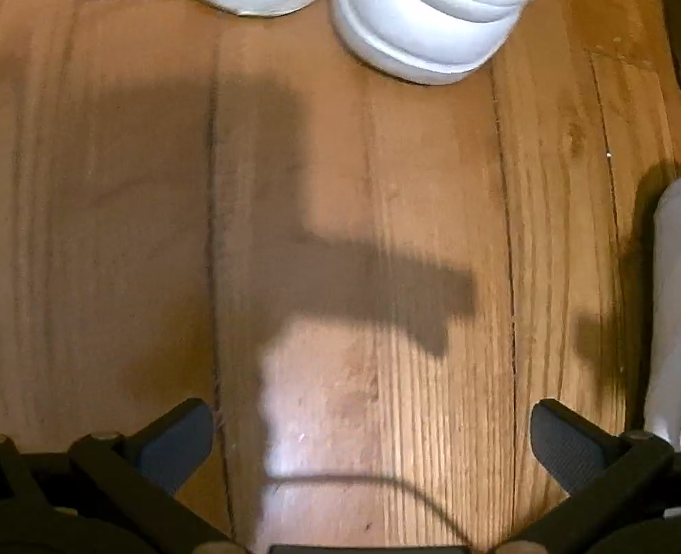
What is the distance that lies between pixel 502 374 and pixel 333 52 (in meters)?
0.168

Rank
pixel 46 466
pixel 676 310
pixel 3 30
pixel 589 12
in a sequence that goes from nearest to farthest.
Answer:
pixel 46 466, pixel 3 30, pixel 676 310, pixel 589 12

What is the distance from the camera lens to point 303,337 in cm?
21.0

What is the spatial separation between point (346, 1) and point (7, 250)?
176 mm

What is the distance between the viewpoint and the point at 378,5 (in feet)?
0.621

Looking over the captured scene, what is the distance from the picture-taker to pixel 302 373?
8.20 inches

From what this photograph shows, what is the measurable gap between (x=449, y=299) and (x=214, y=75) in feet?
0.468

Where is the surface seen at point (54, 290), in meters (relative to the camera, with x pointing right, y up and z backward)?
(-0.115, -0.005, -0.185)

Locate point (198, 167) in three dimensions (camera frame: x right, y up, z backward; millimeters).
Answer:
(-58, 45, -204)

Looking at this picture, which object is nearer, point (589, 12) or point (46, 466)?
point (46, 466)

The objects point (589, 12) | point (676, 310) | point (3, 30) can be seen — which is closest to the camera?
point (3, 30)

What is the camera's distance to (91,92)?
0.635ft

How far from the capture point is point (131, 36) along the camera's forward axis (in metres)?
0.199

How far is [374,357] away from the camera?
0.710 feet

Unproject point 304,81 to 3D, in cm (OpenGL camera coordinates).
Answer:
(-1.7, 8.6, -21.7)

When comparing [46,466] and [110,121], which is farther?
[110,121]

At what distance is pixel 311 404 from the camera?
208 millimetres

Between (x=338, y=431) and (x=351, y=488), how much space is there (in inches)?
1.05

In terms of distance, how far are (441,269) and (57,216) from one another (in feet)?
0.544

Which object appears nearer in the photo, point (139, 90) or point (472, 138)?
point (139, 90)

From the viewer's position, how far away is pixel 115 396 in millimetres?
189

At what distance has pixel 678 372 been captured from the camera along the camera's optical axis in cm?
21.5

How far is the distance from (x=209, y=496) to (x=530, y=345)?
16.1 centimetres
